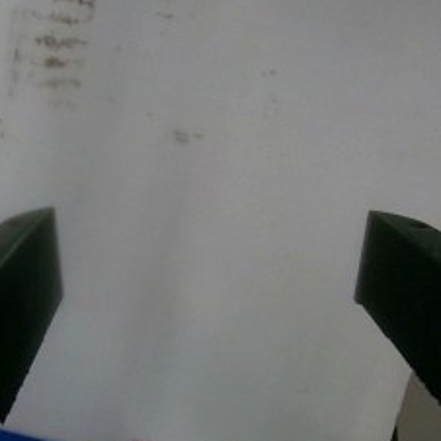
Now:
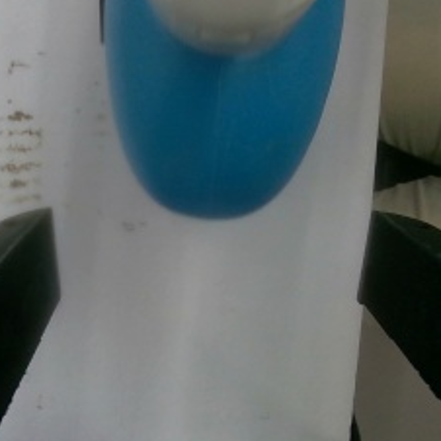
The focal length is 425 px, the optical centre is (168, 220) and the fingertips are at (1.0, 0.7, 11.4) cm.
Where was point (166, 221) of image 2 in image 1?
[225, 137]
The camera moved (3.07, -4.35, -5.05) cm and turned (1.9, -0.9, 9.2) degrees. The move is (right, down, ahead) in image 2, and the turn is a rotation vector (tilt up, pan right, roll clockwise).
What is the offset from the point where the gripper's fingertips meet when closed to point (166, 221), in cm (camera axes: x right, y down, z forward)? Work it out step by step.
Same point in image 1: (225, 137)
Lens distortion: small
Without the rotation = (225, 137) rotated by (-1.9, 0.9, -9.2) degrees = (219, 143)
Disparity in y = 143 − 221 = -78 px
Pixels from centre = 143 − 220 = -77 px
Depth = (focal length × move down − pixels from centre × move ahead) ÷ disparity = (425 × (-4.35) − (-77) × (-5.05)) ÷ (-78) = (-1848.75 − 388.85) ÷ (-78) = -2237.6 ÷ (-78) = 28.7 cm
Right of the camera = (x − centre x) × depth ÷ focal length = (166 − 168) × 28.7 ÷ 425 = -0.1 cm
Down from the camera = (y − centre y) × depth ÷ focal length = (221 − 220) × 28.7 ÷ 425 = 0.1 cm
From the fingertips = (right, down, depth) − fingertips = (-0.1, 0.1, 28.7) − (1.0, 0.7, 11.4) = (-1.1, -0.6, 17.3) cm
Is that point where the fingertips would close? no
